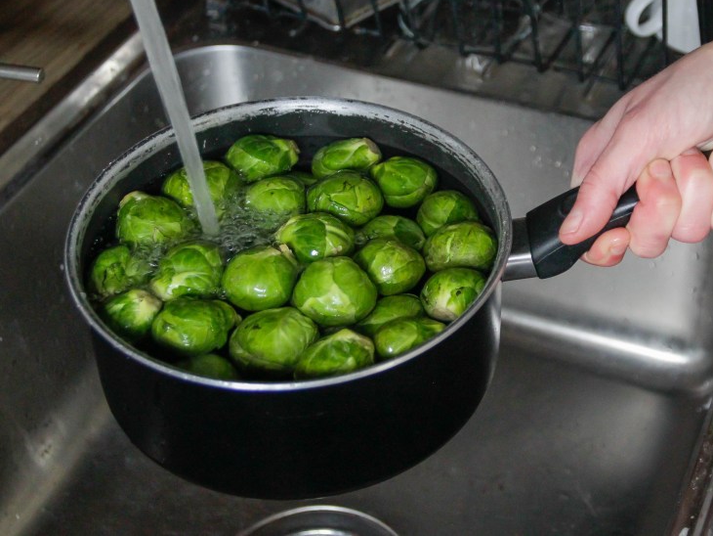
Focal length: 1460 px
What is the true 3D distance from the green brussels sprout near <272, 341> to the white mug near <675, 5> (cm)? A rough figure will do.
around 32 centimeters

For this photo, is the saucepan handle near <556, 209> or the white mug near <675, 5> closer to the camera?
the saucepan handle

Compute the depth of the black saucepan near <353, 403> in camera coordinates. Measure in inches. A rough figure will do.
around 22 inches

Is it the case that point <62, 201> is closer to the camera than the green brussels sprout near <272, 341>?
no

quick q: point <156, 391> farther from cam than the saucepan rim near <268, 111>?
no

